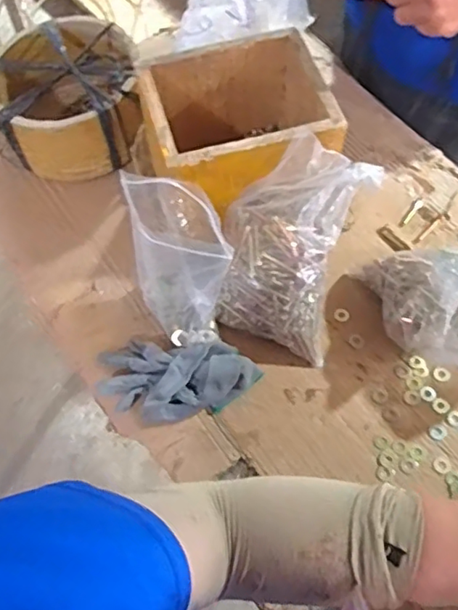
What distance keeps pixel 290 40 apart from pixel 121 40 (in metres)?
0.27

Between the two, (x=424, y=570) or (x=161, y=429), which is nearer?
(x=424, y=570)

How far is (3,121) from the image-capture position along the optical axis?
0.77m

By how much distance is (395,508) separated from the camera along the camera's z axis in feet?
1.07

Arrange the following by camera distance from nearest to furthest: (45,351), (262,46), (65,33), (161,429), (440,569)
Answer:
(440,569) → (161,429) → (262,46) → (65,33) → (45,351)

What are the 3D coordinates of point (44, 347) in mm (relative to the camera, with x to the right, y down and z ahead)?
(-533, 124, 1574)

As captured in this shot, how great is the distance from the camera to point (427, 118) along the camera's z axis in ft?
2.94

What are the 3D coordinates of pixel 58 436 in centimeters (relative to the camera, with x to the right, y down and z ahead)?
(-47.2, 36.3, 149.2)

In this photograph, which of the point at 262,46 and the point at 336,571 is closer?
the point at 336,571

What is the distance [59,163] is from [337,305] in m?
0.45

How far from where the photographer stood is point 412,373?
68.2 cm

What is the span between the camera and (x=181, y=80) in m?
0.73

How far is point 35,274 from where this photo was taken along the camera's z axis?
30.08 inches

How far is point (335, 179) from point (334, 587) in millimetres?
473

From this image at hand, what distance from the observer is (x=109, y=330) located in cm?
71.1

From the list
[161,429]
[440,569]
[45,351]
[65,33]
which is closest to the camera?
[440,569]

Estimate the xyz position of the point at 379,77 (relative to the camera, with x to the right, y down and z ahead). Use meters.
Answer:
(0.242, -0.363, 0.930)

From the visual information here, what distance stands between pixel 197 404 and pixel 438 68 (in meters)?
0.58

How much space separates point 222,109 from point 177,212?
0.924ft

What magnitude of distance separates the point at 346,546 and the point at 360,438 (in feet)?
1.09

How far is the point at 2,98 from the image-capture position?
0.83m

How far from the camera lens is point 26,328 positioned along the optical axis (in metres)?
1.62

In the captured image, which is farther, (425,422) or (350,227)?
(350,227)
